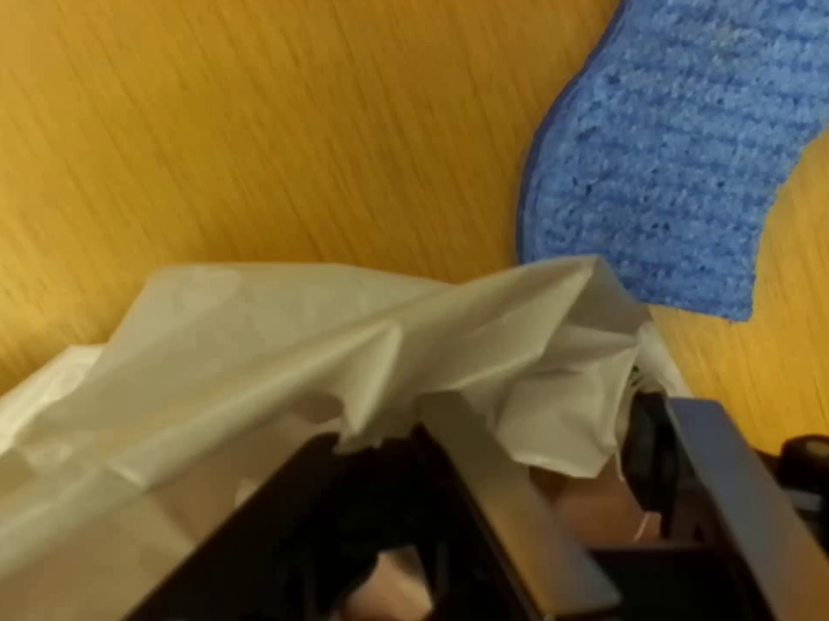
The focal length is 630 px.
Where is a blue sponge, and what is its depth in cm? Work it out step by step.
Pixel: (716, 81)
Opposite edges: (585, 66), (791, 168)
Span in pixels = √((791 − 585)² + (168 − 66)²) = 230 px
True span ≈ 5.9 cm
Distance from the camera = focal length × true span ÷ span in pixels = 630 × 5.9 ÷ 230 = 16.2 cm
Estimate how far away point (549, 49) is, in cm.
17.2
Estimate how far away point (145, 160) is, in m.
0.179
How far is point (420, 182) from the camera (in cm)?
18.1
